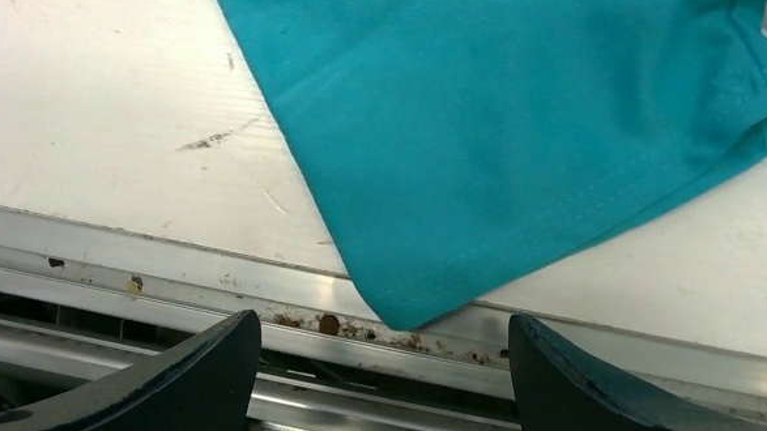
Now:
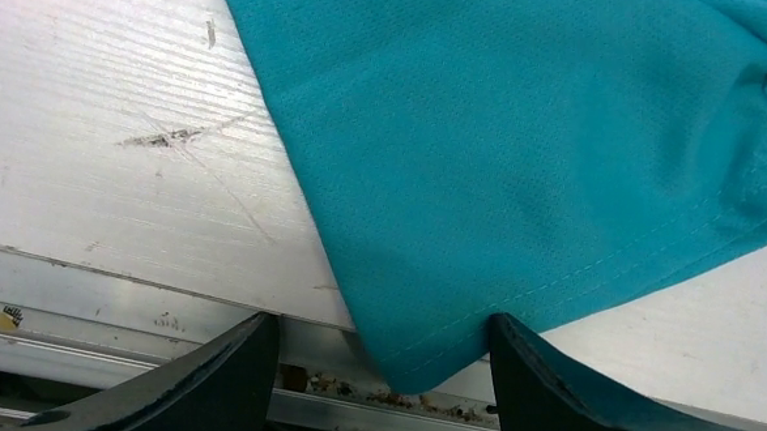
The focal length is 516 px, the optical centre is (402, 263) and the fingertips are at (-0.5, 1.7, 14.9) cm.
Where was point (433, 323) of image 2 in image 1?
[410, 271]
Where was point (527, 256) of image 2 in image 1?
[488, 208]
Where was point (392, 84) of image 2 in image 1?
[361, 76]
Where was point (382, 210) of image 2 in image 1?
[360, 179]
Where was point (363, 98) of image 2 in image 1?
[339, 92]
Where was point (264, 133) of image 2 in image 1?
[272, 128]
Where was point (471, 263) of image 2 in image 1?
[438, 218]
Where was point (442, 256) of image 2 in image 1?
[413, 214]
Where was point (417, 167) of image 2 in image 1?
[386, 141]
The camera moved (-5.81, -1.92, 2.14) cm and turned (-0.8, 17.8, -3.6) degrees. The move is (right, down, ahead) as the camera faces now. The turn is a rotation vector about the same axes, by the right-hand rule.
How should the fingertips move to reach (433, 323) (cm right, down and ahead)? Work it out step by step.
Match in image 1: (410, 271)
Lens distortion: small
With the camera's turn undone = (410, 271) rotated by (0.8, -17.8, 3.6) degrees = (245, 259)
Shift in x = 245 − 433 = -188 px
Pixels from centre = 245 − 402 = -157 px
Depth = (focal length × move right − pixels from centre × move ahead) / shift = (516 × (-5.81) − (-157) × 2.14) / (-188) = (-2997.96 − (-335.98)) / (-188) = -2661.98 / (-188) = 14.2 cm
Right of the camera = (x − centre x) × depth / focal length = (433 − 402) × 14.2 / 516 = 0.9 cm
Down from the camera = (y − centre y) × depth / focal length = (323 − 263) × 14.2 / 516 = 1.7 cm
From the fingertips = (right, down, depth) − fingertips = (0.9, 1.7, 14.2) − (-0.5, 1.7, 14.9) = (1.4, 0.0, -0.7) cm
Would closing now pinch that exact spot? yes
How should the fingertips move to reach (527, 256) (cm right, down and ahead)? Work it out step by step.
Match in image 1: (488, 208)
Lens distortion: small
With the camera's turn undone = (488, 208) rotated by (0.8, -17.8, 3.6) degrees = (330, 201)
Shift in x = 330 − 527 = -197 px
Pixels from centre = 330 − 402 = -72 px
Depth = (focal length × move right − pixels from centre × move ahead) / shift = (516 × (-5.81) − (-72) × 2.14) / (-197) = (-2997.96 − (-154.08)) / (-197) = -2843.88 / (-197) = 14.4 cm
Right of the camera = (x − centre x) × depth / focal length = (527 − 402) × 14.4 / 516 = 3.5 cm
Down from the camera = (y − centre y) × depth / focal length = (256 − 263) × 14.4 / 516 = -0.2 cm
From the fingertips = (right, down, depth) − fingertips = (3.5, -0.2, 14.4) − (-0.5, 1.7, 14.9) = (4.0, -1.9, -0.5) cm
Would closing now pinch that exact spot? maybe
